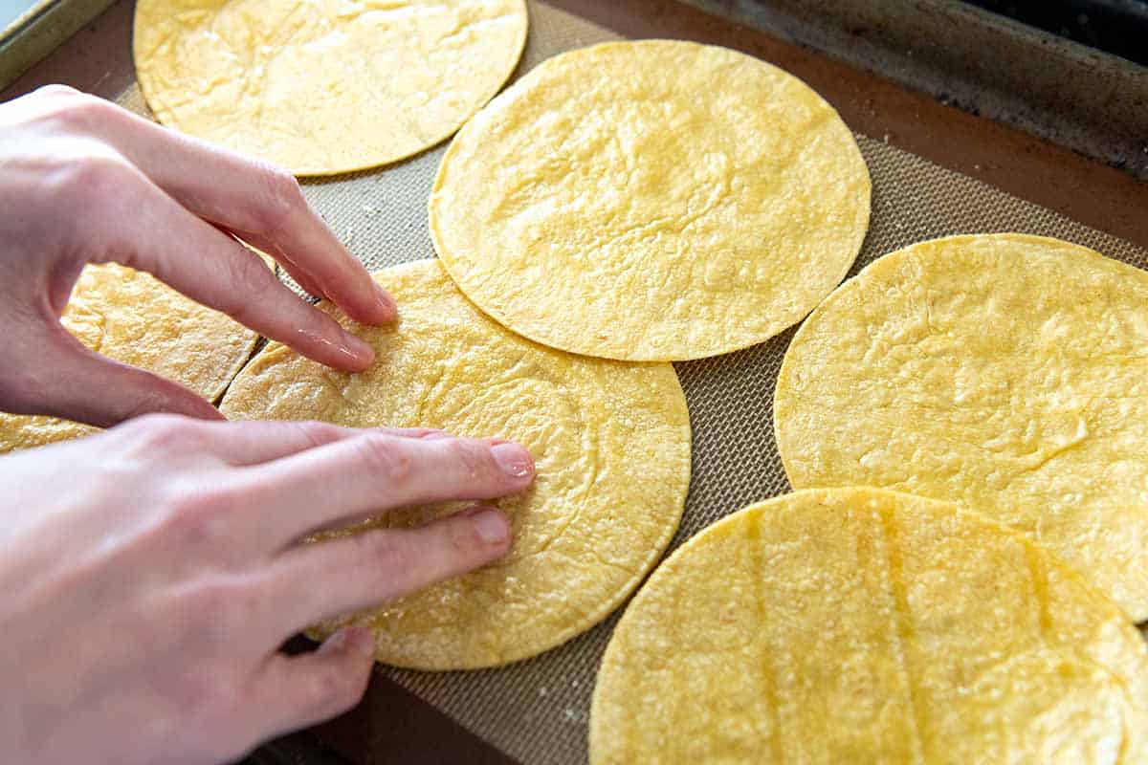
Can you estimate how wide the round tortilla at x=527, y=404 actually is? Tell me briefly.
My estimate is 0.142 m.
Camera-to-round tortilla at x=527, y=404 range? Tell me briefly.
Somewhere near 0.461 m.
